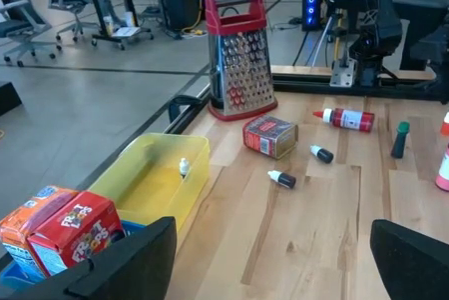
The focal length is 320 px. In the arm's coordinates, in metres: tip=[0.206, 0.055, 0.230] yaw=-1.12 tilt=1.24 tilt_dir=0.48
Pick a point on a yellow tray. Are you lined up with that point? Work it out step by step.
Yellow tray: at (141, 182)
Spot straight below the gripper: below the picture
Gap right in the picture ≈ -0.188 m
Gap up in the picture ≈ 0.301 m
Picture right, in the arm's axes = (cos(yaw), sin(yaw)) = (cos(-1.12), sin(-1.12)) = (0.436, -0.900)
Picture up, in the arm's axes = (-sin(yaw), cos(yaw)) = (0.900, 0.436)
Move = gap right · picture right + gap up · picture up = -0.188 · (0.436, -0.900) + 0.301 · (0.900, 0.436) = (0.189, 0.300) m
Target = tip + move = (0.206, 0.055) + (0.189, 0.300) = (0.395, 0.355) m
Distance to move = √(0.189² + 0.300²) = 0.355 m
Lined up (within 0.02 m)? 0.355 ≥ 0.02, so no
